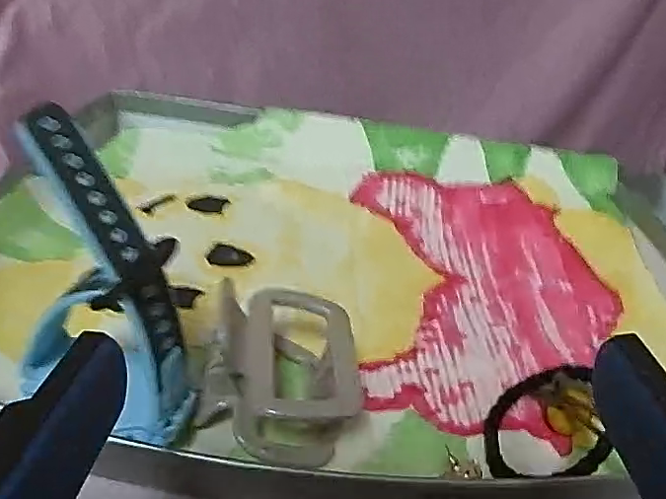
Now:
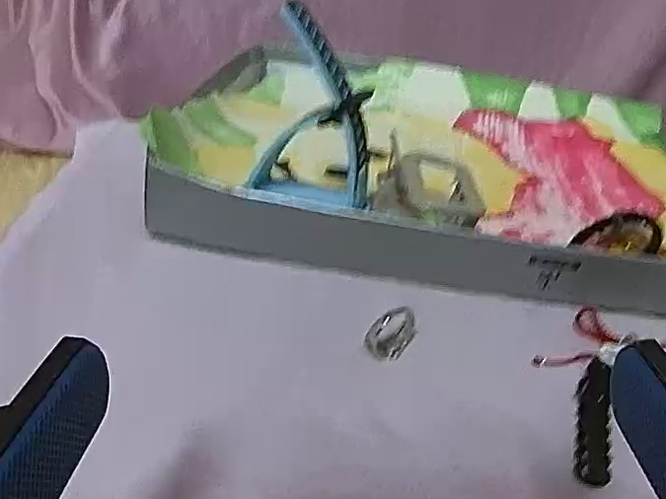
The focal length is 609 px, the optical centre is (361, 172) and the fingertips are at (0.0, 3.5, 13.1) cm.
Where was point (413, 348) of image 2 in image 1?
out of view
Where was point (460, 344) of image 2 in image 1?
out of view
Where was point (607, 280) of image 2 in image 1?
out of view
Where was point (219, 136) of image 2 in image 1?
[25, 248]
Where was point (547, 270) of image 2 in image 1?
out of view
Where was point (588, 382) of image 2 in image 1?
out of view
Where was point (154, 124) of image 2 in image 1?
out of view
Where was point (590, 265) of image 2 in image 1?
[509, 492]
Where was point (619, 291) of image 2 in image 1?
out of view
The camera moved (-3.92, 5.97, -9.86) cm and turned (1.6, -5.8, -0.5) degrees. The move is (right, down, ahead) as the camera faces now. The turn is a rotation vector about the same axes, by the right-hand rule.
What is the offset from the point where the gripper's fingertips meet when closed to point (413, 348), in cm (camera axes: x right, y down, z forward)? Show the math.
In image 1: out of view, so can't triangulate
Depth by eye ≈ 22.7 cm
Right of the camera ≈ 2.0 cm
Down from the camera ≈ 6.8 cm
From the fingertips = (right, down, depth) - fingertips = (2.0, 6.8, 22.7) - (0.0, 3.5, 13.1) = (2.0, 3.3, 9.6) cm
Between the fingers? no
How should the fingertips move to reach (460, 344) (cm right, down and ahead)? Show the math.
In image 1: out of view, so can't triangulate
Depth by eye ≈ 23.3 cm
Right of the camera ≈ 3.9 cm
Down from the camera ≈ 6.8 cm
From the fingertips = (right, down, depth) - fingertips = (3.9, 6.8, 23.3) - (0.0, 3.5, 13.1) = (3.9, 3.3, 10.2) cm
Between the fingers? no
